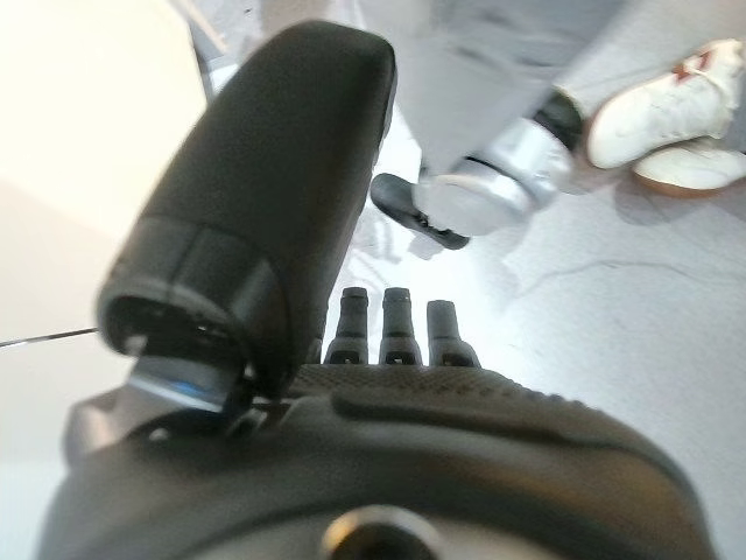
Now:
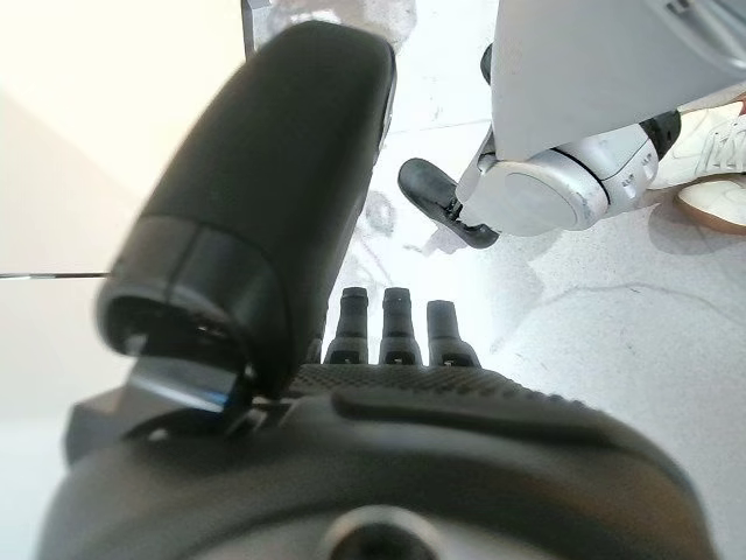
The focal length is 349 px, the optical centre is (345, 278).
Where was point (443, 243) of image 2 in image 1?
[421, 249]
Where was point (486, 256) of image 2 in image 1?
[467, 253]
